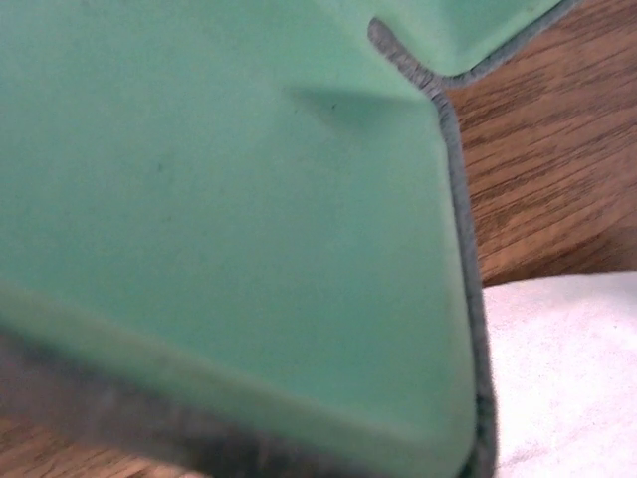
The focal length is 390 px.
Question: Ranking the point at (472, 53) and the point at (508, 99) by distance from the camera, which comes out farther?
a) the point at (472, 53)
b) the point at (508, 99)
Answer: b

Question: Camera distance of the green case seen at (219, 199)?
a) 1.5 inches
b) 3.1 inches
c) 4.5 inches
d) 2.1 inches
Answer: d

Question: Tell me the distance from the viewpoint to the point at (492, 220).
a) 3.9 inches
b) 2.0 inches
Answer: a

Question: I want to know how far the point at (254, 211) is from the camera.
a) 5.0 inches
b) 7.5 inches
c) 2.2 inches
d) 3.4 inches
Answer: c

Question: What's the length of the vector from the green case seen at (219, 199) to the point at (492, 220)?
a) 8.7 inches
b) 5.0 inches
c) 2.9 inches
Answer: c

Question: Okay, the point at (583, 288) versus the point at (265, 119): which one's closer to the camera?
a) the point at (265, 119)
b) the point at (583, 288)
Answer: a

